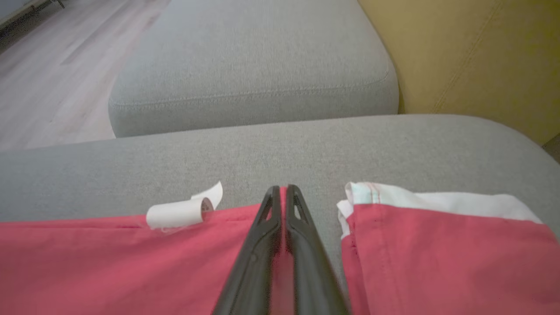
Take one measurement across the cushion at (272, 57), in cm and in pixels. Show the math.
Actual size ≈ 49.7 cm
Edge pixels: (122, 70), (384, 48)
Size in the image = √((384 − 122)² + (70 − 48)²) = 263 px
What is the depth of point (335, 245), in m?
0.17
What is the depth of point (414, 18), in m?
0.35
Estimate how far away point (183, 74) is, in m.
0.37
